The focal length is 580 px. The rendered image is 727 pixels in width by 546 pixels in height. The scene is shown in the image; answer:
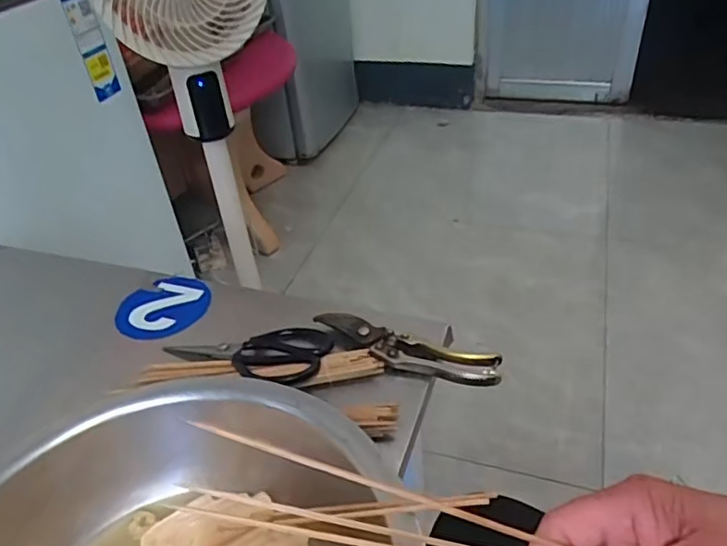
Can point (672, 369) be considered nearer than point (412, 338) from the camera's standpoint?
No

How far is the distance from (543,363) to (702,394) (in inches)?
12.94

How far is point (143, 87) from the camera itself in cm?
130.3

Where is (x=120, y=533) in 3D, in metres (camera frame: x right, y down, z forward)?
(-0.198, 0.212, 0.472)

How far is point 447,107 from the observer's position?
96.35 inches

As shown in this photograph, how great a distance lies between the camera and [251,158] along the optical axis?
6.411ft

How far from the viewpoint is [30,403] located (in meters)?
0.61

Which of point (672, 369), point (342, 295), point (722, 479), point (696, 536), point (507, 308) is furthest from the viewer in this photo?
point (342, 295)

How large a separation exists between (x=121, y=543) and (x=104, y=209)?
1.08 meters

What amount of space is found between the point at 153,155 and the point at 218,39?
55.8 centimetres

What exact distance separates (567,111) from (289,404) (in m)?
2.12

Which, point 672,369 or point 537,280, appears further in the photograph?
point 537,280

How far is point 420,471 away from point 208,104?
2.528 ft

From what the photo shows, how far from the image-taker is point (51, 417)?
605mm

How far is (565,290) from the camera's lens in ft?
4.86

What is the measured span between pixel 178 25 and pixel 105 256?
859 mm

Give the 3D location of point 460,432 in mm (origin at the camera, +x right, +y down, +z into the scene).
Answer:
(193, 318, 1155)

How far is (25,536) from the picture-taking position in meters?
0.45

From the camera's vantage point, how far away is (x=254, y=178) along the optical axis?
200.3 centimetres

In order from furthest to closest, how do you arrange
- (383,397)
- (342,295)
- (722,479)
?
(342,295), (722,479), (383,397)

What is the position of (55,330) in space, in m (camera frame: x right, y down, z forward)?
(-0.352, 0.066, 0.662)

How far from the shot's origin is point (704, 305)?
138.7 centimetres

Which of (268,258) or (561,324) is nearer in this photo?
(561,324)
